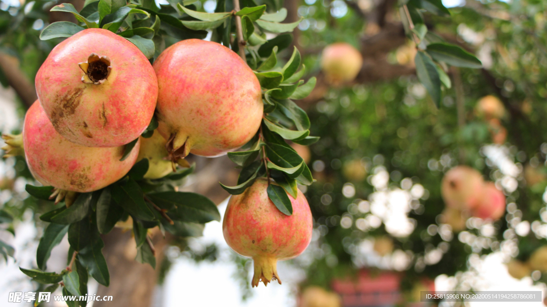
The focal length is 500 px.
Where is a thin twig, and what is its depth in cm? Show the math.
Pixel: (411, 24)
Edges: (404, 5), (417, 46)
Size in pixels = √((417 − 404)² + (46 − 5)²) = 43 px
Actual size ≈ 3.9 cm
Depth = focal length × actual size / size in pixels = 500 × 3.9 / 43 = 45.3 cm
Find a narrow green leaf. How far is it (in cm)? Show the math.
Pixel: (453, 56)
Edges: (427, 47), (482, 65)
Size in pixels = √((482 − 427)² + (65 − 47)²) = 58 px
Actual size ≈ 5.0 cm
Depth = focal length × actual size / size in pixels = 500 × 5.0 / 58 = 43.1 cm
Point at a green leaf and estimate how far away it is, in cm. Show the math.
Pixel: (186, 206)
Edges: (147, 195), (220, 215)
Size in pixels = √((220 − 147)² + (215 − 195)²) = 76 px
Actual size ≈ 5.8 cm
Depth = focal length × actual size / size in pixels = 500 × 5.8 / 76 = 38.2 cm
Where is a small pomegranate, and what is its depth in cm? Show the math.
Pixel: (206, 99)
Edges: (186, 39), (224, 154)
Size in pixels = √((224 − 186)² + (154 − 39)²) = 121 px
Actual size ≈ 7.5 cm
Depth = focal length × actual size / size in pixels = 500 × 7.5 / 121 = 31.0 cm
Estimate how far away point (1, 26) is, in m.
0.59
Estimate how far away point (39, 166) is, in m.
0.32
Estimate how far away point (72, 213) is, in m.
0.35
